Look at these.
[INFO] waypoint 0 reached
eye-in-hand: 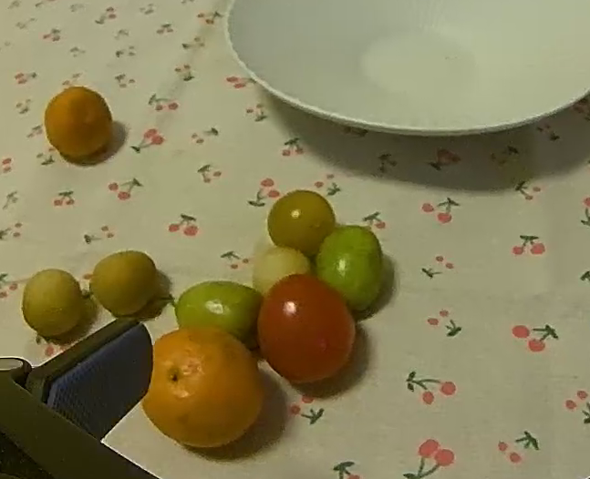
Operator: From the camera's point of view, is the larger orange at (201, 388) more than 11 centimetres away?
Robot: yes
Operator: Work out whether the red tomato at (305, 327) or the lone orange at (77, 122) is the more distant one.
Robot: The lone orange sits farther back.
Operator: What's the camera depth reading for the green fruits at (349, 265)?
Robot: That's 26.0 centimetres.
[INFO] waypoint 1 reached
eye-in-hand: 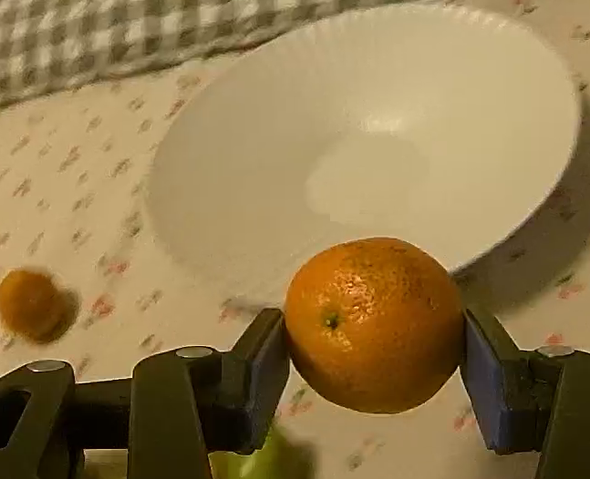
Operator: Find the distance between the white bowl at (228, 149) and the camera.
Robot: That's 36.8 centimetres.
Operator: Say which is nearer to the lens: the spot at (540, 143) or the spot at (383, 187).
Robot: It's the spot at (540, 143).
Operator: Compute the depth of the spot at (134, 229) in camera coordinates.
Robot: Maybe 38.5 centimetres.
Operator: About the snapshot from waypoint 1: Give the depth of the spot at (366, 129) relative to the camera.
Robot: I'd estimate 37.0 centimetres.
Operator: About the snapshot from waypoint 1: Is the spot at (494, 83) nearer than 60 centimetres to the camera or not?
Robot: yes
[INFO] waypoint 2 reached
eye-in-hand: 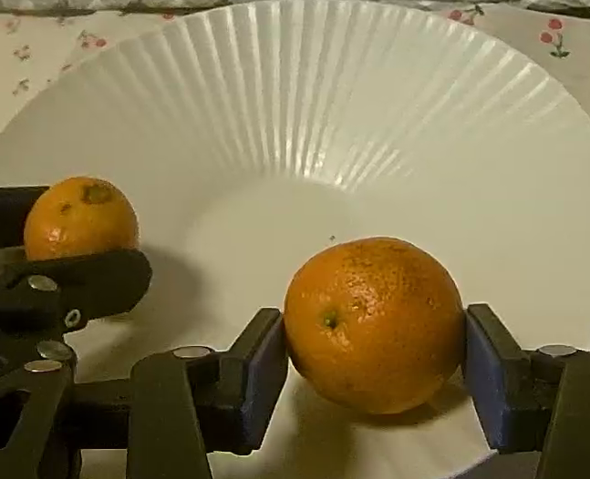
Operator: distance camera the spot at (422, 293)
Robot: Depth: 13.1 centimetres.
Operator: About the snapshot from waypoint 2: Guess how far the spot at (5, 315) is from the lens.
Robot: Roughly 13.6 centimetres.
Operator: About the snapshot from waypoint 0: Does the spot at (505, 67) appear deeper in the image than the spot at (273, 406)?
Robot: yes
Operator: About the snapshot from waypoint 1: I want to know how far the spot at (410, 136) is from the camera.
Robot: Estimated at 35.5 centimetres.
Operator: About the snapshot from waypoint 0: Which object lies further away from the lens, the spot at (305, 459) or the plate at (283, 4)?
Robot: I'd go with the plate at (283, 4).
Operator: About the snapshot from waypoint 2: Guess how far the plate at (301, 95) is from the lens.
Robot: It's about 26.6 centimetres away.
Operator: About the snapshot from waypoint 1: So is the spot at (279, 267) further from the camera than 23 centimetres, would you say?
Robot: yes
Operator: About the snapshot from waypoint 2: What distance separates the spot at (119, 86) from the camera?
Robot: Somewhere near 26.2 centimetres.
